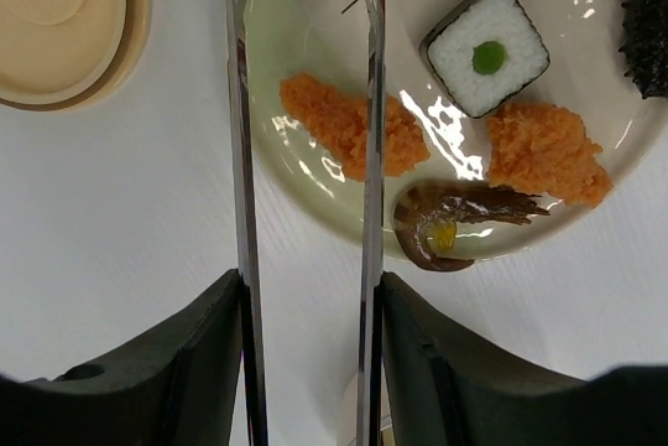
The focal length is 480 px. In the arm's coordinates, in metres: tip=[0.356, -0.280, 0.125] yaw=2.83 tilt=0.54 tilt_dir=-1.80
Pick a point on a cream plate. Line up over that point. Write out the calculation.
Cream plate: pixel (303, 26)
Spot straight below the gripper: (327, 191)
Error right in the picture ≈ -0.013 m
Error up in the picture ≈ 0.079 m
Picture right, in the arm's axes = (cos(yaw), sin(yaw)) = (cos(2.83), sin(2.83)) = (-0.952, 0.307)
Picture up, in the arm's axes = (-sin(yaw), cos(yaw)) = (-0.307, -0.952)
Move = error right · picture right + error up · picture up = -0.013 · (-0.952, 0.307) + 0.079 · (-0.307, -0.952) = (-0.012, -0.079) m
New position = tip + move = (0.356, -0.280) + (-0.012, -0.079) = (0.344, -0.359) m
Distance to move = √((-0.012)² + (-0.079)²) = 0.080 m
Lined up already (within 0.02 m)? 0.080 ≥ 0.02, so no
